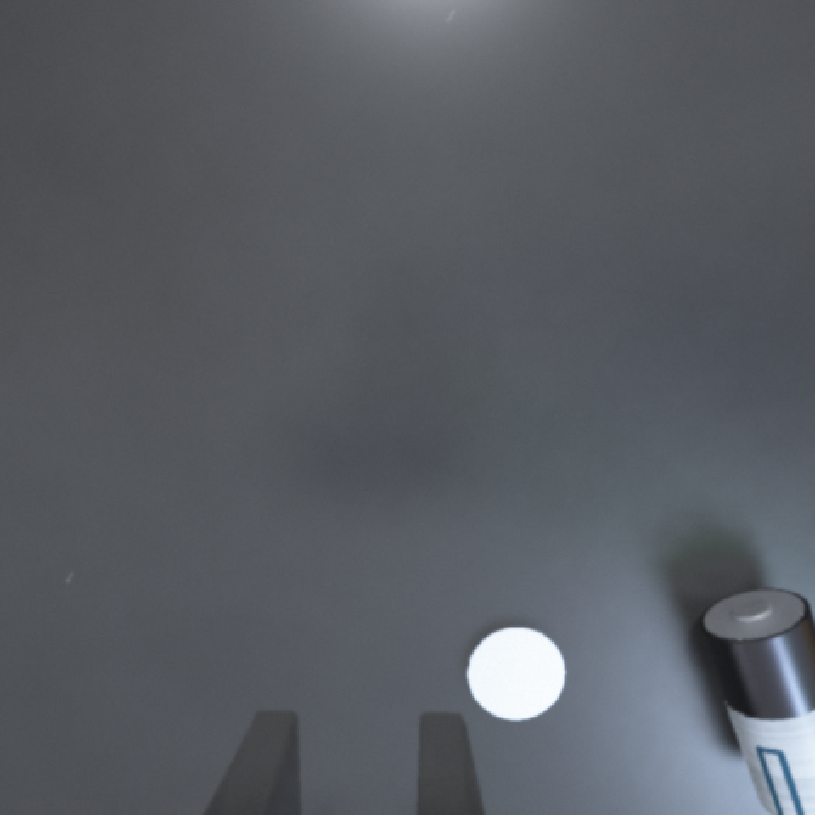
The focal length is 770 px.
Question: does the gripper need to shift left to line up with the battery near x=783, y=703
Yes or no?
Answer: no

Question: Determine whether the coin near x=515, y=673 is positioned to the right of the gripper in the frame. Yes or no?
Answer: yes

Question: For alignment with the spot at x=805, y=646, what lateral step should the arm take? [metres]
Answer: 0.097 metres to the right

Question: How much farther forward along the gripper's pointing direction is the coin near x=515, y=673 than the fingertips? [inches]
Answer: 3.4 inches

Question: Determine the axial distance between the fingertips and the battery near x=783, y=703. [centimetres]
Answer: 6.5 centimetres

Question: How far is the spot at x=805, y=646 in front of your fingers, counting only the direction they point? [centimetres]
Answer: 6.7 centimetres

